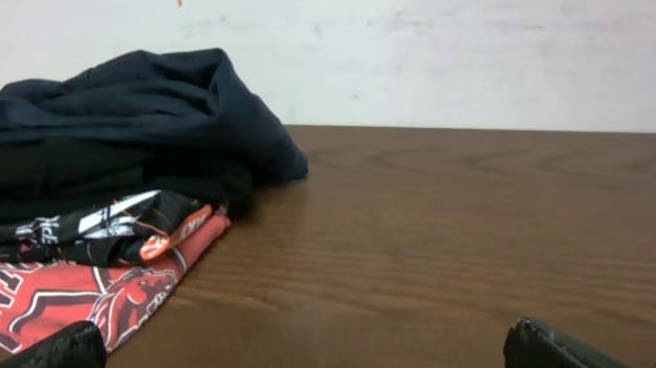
(1) How far in front of the end effector tip, along its axis, is the printed garment at column 15, row 301? (Unit: m)
Solution: Estimated 0.155m.
(2) is the printed garment at column 15, row 301 left of the jaws
Reply YES or NO.
Solution: YES
(3) Tell me the distance from the viewpoint to the navy garment at column 169, row 99. (Unit: m)
Solution: Close to 0.326m.
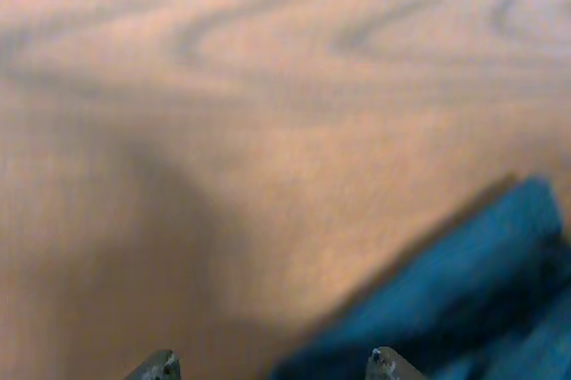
(4) How far in front of the end effector tip, along its axis, is the navy garment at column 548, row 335? (Unit: m)
Solution: Estimated 0.091m.
(5) is the navy garment left of the jaws
Reply YES or NO.
Solution: NO
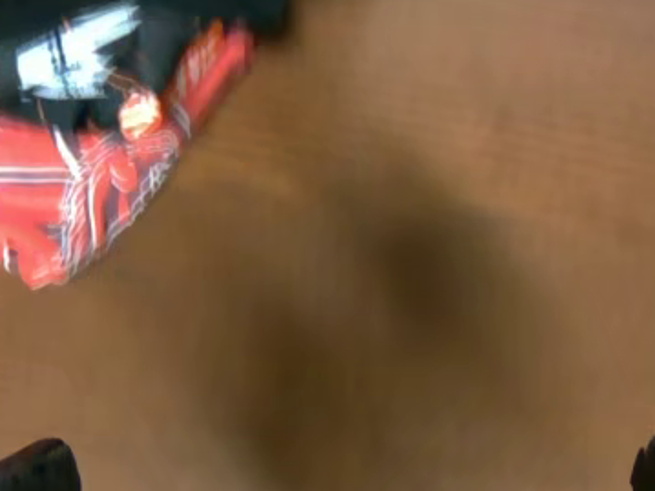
(6) How far in front of the end effector tip, along its axis, is the printed garment at column 31, row 190? (Unit: m)
Solution: Estimated 0.201m.
(7) is the printed garment at column 31, row 190 left of the jaws
Reply YES or NO.
Solution: YES
